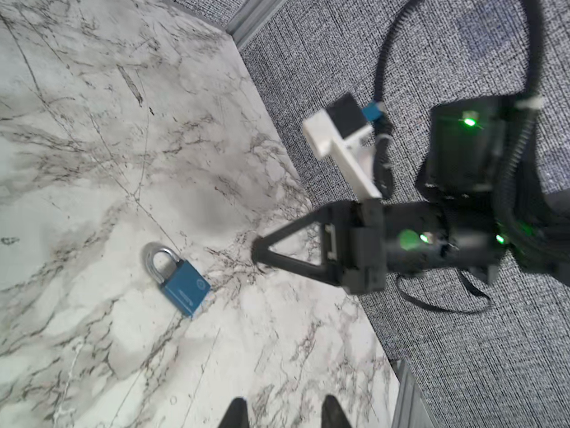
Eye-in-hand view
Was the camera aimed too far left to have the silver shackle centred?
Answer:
No
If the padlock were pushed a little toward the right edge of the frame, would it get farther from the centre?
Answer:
No
